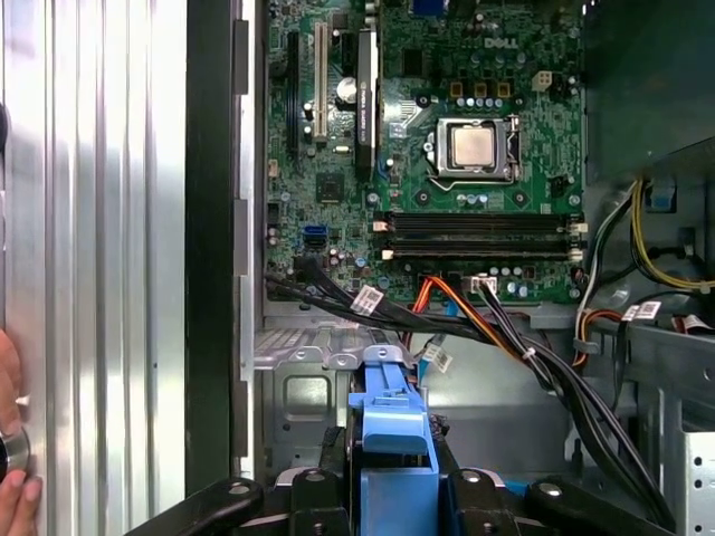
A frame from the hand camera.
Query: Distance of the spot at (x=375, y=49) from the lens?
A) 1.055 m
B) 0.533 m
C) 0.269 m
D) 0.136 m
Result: C) 0.269 m
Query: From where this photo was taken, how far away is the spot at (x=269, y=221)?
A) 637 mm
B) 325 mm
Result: B) 325 mm
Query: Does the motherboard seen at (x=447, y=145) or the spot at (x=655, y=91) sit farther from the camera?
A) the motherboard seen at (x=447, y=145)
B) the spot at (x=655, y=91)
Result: A) the motherboard seen at (x=447, y=145)
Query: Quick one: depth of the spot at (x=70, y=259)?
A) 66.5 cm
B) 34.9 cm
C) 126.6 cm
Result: B) 34.9 cm
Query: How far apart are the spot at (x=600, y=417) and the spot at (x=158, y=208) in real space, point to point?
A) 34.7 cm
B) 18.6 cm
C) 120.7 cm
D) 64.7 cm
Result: A) 34.7 cm
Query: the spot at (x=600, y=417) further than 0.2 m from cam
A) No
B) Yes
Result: B) Yes
